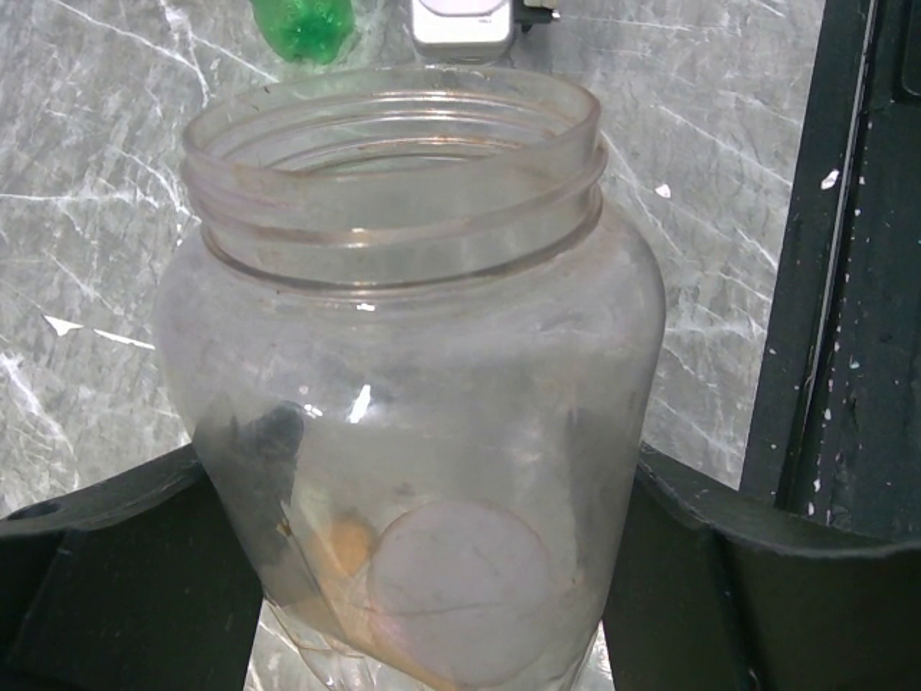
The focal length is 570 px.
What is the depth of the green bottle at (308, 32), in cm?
36.9
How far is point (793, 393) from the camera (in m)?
0.314
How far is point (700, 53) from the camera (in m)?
0.356
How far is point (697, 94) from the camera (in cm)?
35.0
